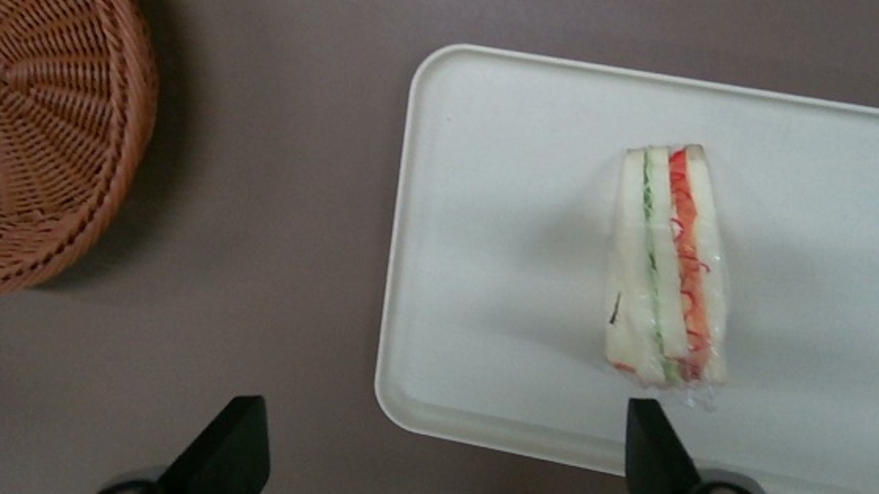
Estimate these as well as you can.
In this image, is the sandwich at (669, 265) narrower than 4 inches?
yep
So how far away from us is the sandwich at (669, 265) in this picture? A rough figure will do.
13 inches
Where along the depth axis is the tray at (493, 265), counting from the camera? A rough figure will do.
16 inches
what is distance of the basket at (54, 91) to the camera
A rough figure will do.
16 inches
